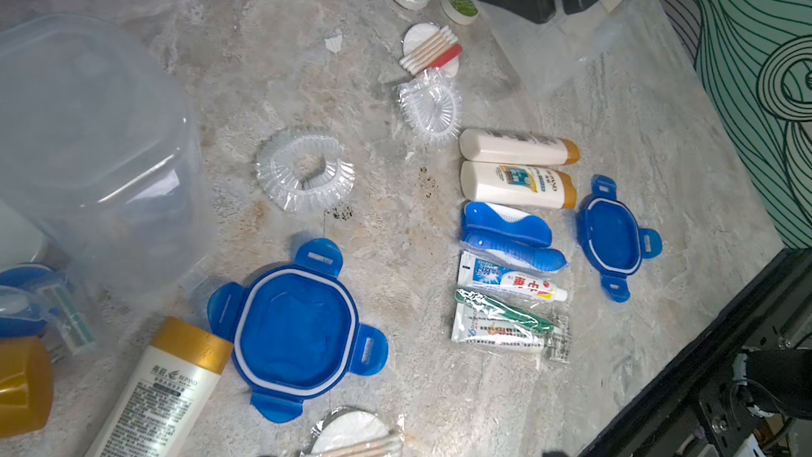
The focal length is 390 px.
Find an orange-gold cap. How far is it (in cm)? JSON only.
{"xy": [192, 346], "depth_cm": 22.6}
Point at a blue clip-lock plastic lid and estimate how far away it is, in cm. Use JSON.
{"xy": [297, 333], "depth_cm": 26.9}
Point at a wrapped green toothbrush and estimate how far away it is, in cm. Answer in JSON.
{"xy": [505, 321], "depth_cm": 34.5}
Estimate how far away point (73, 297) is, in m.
0.212
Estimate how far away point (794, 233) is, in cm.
62.3
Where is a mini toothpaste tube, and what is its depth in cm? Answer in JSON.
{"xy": [511, 282], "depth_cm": 35.8}
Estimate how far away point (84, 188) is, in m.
0.127
